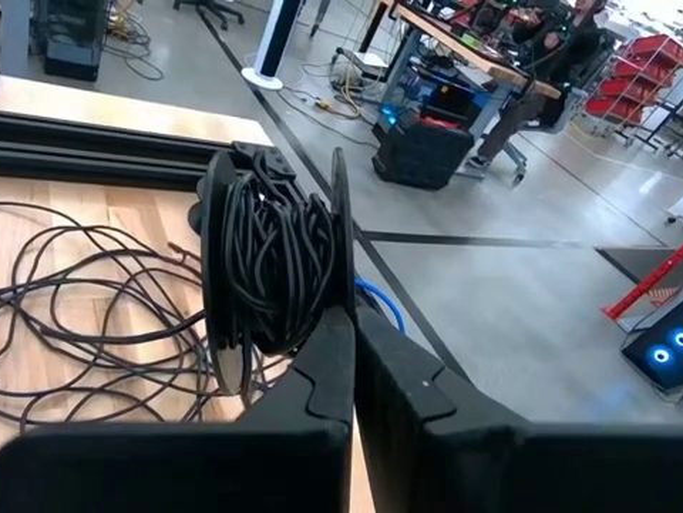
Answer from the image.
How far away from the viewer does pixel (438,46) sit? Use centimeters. 335.9 cm.
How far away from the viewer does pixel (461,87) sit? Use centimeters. 298.5 cm.
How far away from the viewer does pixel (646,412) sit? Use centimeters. 206.0 cm.
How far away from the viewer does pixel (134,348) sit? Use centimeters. 29.2 cm.
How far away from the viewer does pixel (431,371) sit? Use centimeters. 7.3 cm.
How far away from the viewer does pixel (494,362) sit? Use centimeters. 186.0 cm.
